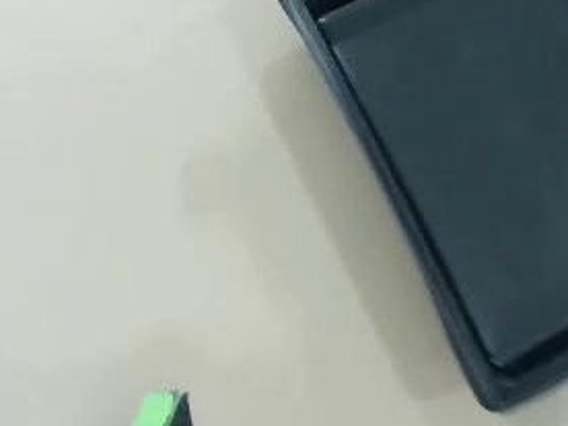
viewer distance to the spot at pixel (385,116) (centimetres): 30.0
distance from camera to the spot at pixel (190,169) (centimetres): 31.0
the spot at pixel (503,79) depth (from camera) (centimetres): 29.6
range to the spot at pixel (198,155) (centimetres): 31.0
